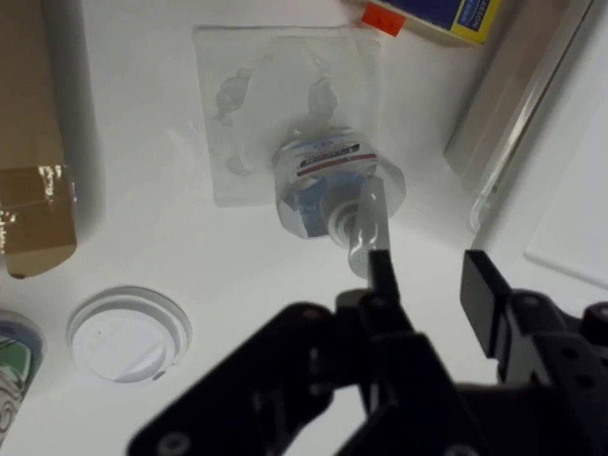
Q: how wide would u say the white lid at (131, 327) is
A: 3 in
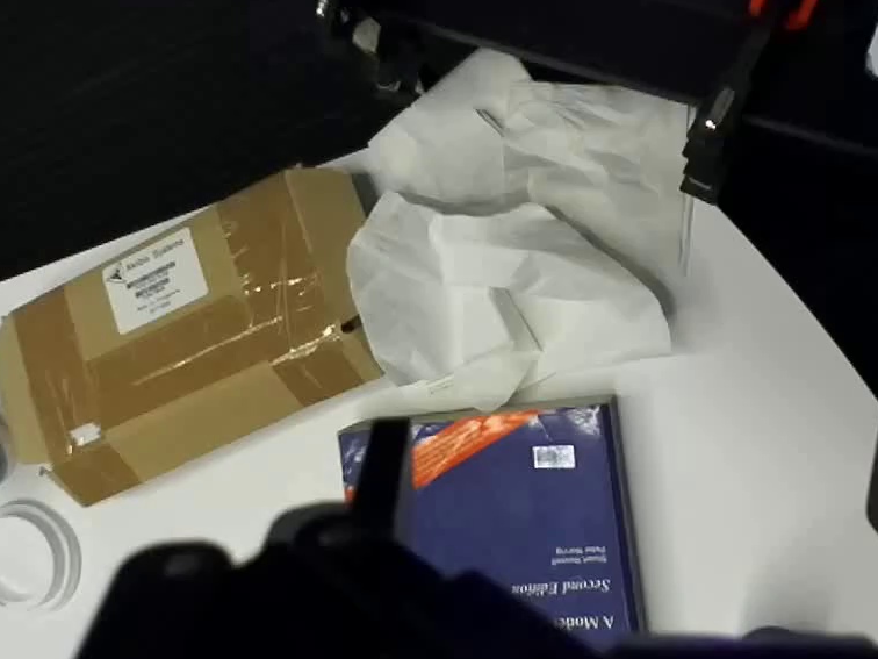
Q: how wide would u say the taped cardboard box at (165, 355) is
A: 6 in
